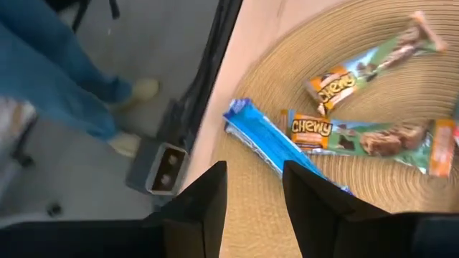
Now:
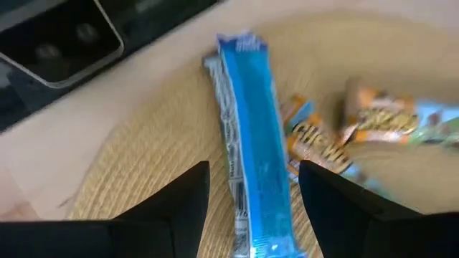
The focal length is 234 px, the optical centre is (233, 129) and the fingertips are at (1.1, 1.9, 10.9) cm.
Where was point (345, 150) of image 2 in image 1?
[325, 119]
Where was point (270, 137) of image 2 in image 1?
[280, 143]
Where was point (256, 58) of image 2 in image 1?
[247, 111]
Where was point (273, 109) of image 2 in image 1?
[273, 129]
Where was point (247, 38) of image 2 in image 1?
[236, 103]
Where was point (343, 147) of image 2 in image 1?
[325, 117]
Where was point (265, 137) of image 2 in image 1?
[278, 146]
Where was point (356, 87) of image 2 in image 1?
[306, 84]
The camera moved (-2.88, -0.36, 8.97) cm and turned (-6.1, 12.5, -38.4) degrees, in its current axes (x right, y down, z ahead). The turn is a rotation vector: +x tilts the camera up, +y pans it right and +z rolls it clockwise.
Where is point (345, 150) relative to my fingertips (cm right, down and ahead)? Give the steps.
In image 1: (325, 119)
Lens distortion: small
With the camera's turn undone = (325, 119) rotated by (6.1, -12.5, 38.4) degrees = (268, 137)
Shift in x = 268 - 345 = -77 px
Pixels from centre = 268 - 233 = 35 px
Depth = (focal length · move right - pixels from centre · move ahead) / shift = (234 · (-2.88) - 35 · 8.97) / (-77) = (-673.92 - 313.95) / (-77) = -987.87 / (-77) = 12.8 cm
Right of the camera = (x - centre x) · depth / focal length = (345 - 233) · 12.8 / 234 = 6.1 cm
Down from the camera = (y - centre y) · depth / focal length = (150 - 129) · 12.8 / 234 = 1.1 cm
From the fingertips = (right, down, depth) - fingertips = (6.1, 1.1, 12.8) - (1.1, 1.9, 10.9) = (5.0, -0.8, 1.9) cm
If I closed now, would that point be between the fingertips? no
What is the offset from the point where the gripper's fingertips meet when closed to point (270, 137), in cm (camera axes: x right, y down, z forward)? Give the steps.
In image 1: (280, 143)
Lens distortion: small
With the camera's turn undone = (280, 143) rotated by (6.1, -12.5, 38.4) degrees = (221, 129)
Shift in x = 221 - 270 = -49 px
Pixels from centre = 221 - 233 = -12 px
Depth = (focal length · move right - pixels from centre · move ahead) / shift = (234 · (-2.88) - (-12) · 8.97) / (-49) = (-673.92 - (-107.64)) / (-49) = -566.28 / (-49) = 11.6 cm
Right of the camera = (x - centre x) · depth / focal length = (270 - 233) · 11.6 / 234 = 1.8 cm
Down from the camera = (y - centre y) · depth / focal length = (137 - 129) · 11.6 / 234 = 0.4 cm
From the fingertips = (right, down, depth) - fingertips = (1.8, 0.4, 11.6) - (1.1, 1.9, 10.9) = (0.7, -1.5, 0.7) cm
If I closed now, would that point be between the fingertips? maybe
